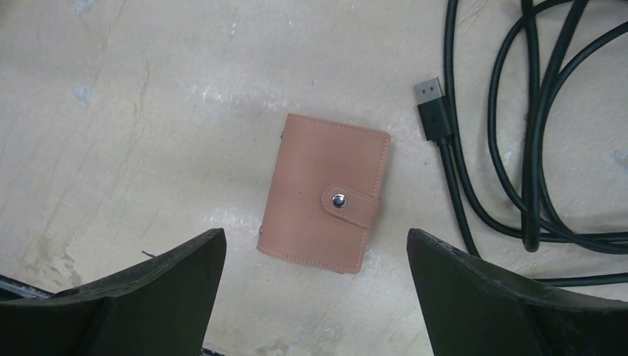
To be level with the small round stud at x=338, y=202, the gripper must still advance 60 millimeters.
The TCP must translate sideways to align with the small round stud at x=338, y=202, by 15 millimeters right.
